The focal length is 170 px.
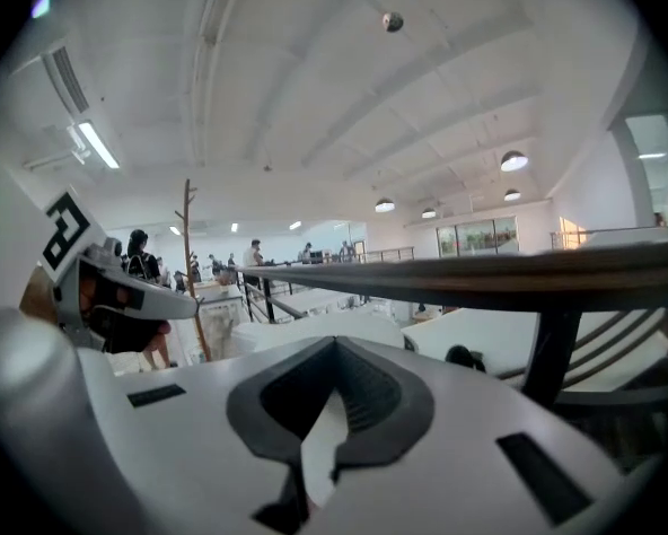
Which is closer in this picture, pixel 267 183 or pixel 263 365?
pixel 263 365

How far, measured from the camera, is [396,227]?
5664 mm

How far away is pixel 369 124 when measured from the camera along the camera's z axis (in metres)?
2.751

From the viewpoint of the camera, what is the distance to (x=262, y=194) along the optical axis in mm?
3721

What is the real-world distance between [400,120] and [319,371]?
4.134 metres

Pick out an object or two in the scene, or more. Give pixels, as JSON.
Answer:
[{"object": "white slip", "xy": [318, 450]}]

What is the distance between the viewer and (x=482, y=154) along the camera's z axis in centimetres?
290.6

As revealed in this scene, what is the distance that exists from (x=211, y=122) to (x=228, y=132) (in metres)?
0.401

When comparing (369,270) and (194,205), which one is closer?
(369,270)

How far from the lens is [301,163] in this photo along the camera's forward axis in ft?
12.720

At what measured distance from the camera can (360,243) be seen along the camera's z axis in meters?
5.464

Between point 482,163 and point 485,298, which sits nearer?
point 485,298

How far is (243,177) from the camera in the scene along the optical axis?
341.2 cm

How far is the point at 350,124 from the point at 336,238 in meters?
3.320

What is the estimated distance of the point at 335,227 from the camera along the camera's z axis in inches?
212.33

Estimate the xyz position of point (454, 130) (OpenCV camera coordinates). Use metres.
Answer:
(2.607, -2.938, 2.520)

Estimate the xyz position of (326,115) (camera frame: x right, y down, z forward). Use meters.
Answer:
(-0.157, -2.810, 2.472)

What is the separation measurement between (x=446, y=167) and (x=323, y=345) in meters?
5.676
